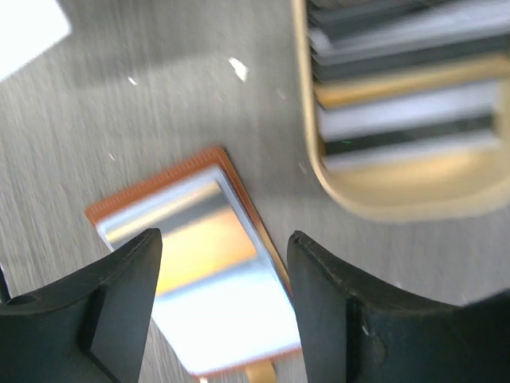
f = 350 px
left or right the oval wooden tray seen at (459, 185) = right
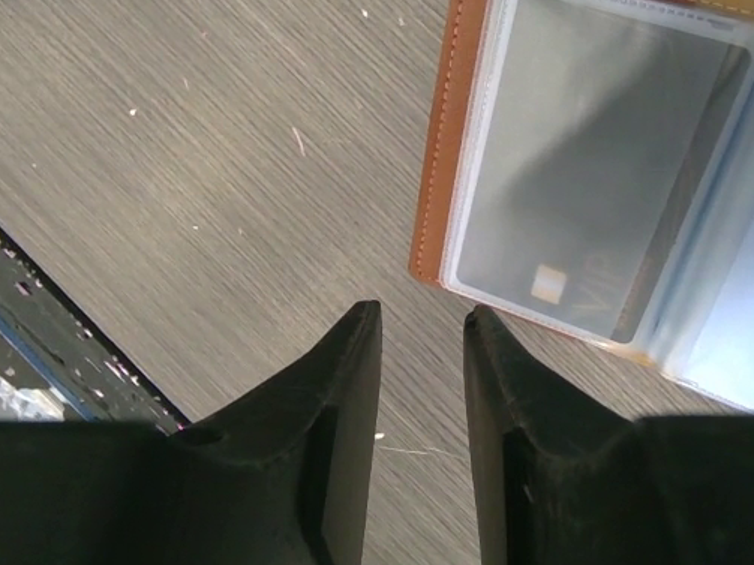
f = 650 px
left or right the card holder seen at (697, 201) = right
